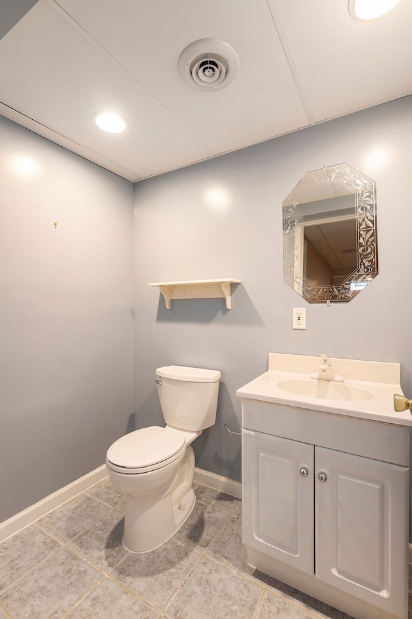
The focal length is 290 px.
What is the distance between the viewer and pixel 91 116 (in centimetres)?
155

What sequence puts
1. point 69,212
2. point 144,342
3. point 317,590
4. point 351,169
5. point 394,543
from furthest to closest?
point 144,342 → point 69,212 → point 351,169 → point 317,590 → point 394,543

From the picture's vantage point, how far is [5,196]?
5.12ft

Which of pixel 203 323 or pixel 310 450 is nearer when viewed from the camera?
pixel 310 450

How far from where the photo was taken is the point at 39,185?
1.72 metres

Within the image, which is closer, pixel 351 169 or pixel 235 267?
pixel 351 169

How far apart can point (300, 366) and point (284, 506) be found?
0.70 meters

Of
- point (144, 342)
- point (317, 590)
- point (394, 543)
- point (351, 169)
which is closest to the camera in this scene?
point (394, 543)

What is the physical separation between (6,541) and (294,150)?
106 inches

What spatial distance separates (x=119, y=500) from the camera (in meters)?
1.87

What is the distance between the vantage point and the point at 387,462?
3.43 ft

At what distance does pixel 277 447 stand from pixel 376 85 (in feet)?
5.70

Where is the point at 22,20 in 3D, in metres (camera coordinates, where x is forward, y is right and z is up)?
(1.04, -0.66, 1.05)

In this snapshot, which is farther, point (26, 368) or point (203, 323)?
point (203, 323)

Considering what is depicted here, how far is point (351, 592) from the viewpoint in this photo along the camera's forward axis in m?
1.10

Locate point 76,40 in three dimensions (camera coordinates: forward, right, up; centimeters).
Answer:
(113, -51, 106)

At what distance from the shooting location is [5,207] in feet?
5.13

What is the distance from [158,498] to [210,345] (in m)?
0.94

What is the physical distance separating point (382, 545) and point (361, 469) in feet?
0.88

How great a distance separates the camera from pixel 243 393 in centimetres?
131

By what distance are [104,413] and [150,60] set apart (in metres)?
2.10

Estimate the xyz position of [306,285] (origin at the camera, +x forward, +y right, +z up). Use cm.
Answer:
(167, 58, 14)

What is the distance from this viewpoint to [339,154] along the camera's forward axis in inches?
62.4
